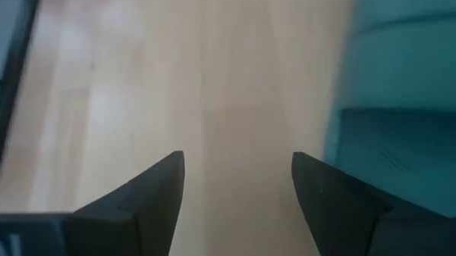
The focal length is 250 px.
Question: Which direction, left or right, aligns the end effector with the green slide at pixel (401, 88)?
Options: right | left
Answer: right

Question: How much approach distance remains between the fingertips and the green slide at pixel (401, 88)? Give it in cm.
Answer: 1.0 cm

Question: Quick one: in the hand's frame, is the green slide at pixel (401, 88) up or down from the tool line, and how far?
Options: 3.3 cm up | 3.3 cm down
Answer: 3.3 cm up

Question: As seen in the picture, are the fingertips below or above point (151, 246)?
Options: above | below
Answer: above

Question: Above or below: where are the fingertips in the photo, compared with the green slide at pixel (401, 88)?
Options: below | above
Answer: below

